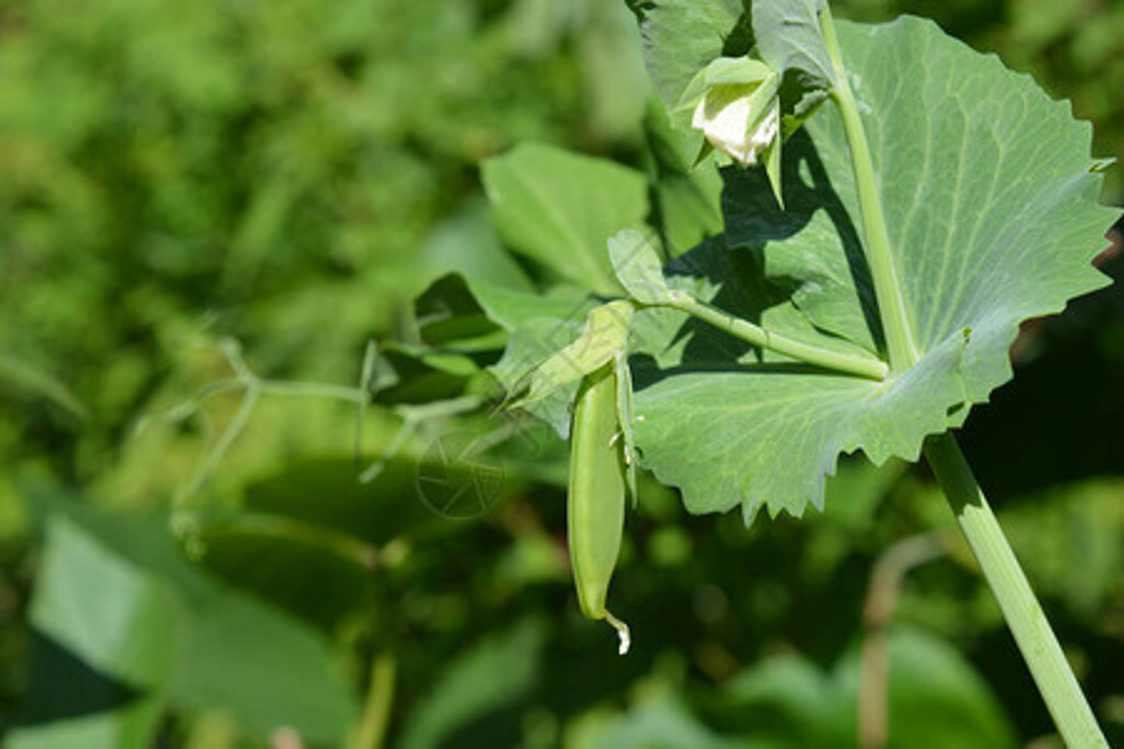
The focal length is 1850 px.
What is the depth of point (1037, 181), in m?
0.327
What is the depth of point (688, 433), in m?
0.326
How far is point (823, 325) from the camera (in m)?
0.336
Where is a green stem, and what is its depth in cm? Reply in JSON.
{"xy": [783, 343], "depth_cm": 31.0}
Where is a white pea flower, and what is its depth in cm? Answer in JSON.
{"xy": [738, 121], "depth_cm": 29.2}
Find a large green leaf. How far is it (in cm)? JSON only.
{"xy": [810, 270], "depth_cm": 33.3}
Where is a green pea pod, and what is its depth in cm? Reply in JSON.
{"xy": [598, 493], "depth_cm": 29.6}
